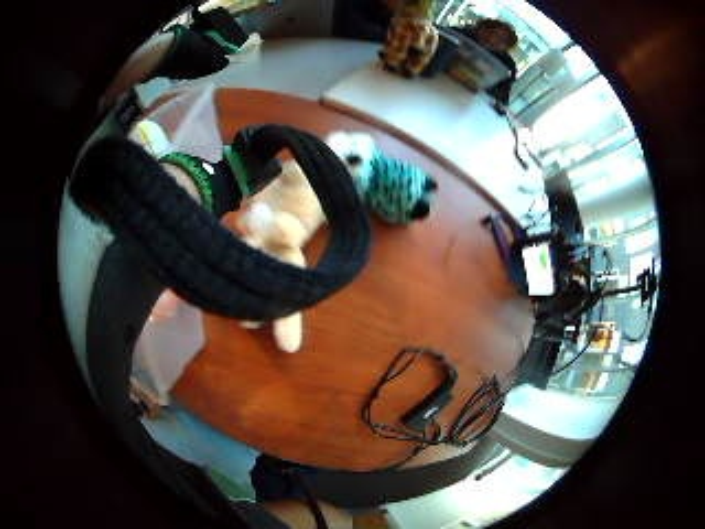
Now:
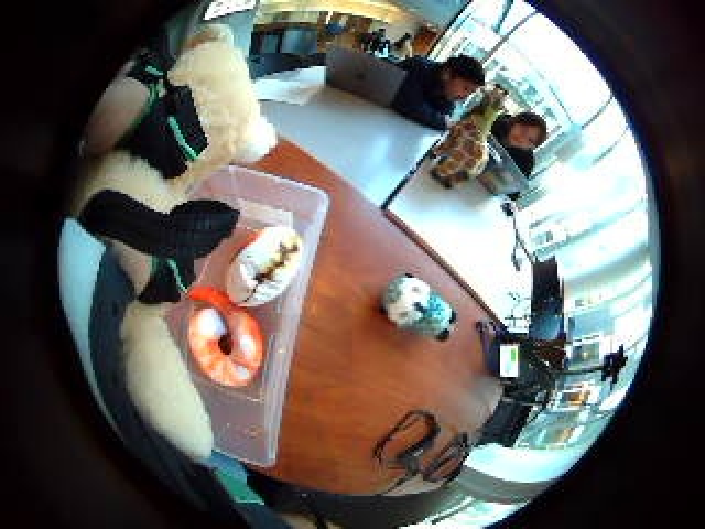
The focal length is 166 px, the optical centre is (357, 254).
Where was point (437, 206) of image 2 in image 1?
[395, 95]
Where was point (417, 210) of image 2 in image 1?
[366, 101]
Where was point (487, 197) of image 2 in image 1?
[468, 90]
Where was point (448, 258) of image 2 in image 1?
[424, 146]
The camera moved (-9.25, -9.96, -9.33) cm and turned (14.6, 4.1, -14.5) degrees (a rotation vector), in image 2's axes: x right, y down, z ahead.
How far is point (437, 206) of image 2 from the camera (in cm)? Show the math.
In image 1: (395, 95)
Lens distortion: too large to triangulate
Depth ≈ 43.5 cm
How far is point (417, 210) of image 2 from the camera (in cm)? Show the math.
In image 1: (366, 101)
Lens distortion: too large to triangulate
Depth ≈ 40.7 cm
